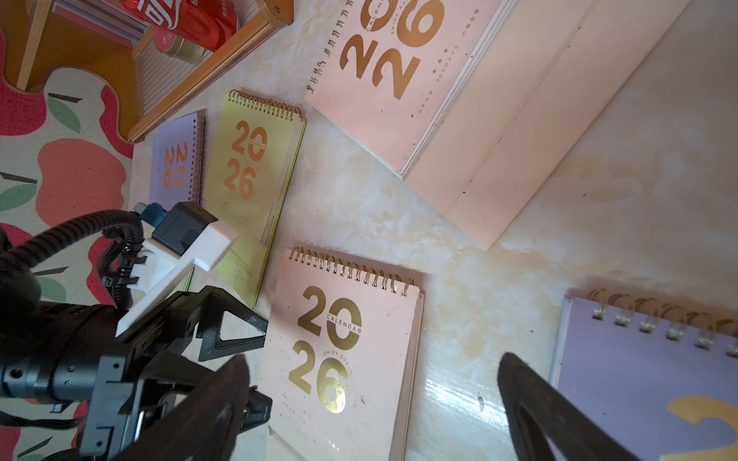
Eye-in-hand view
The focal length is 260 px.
Is the hand placed to the left of the red can at (203, 21)? Write 1 for yes and 0 for no. Answer: 0
hey, quick one: if someone slid the red can at (203, 21) over to the lilac cover at (621, 372), would it be getting closer to the camera or farther from it? Answer: closer
To keep away from the lilac cover at (621, 372), should the gripper head left or head right? Answer: left
To land on the lilac cover at (621, 372), should the red can at (203, 21) move up or down on screen? Answer: down
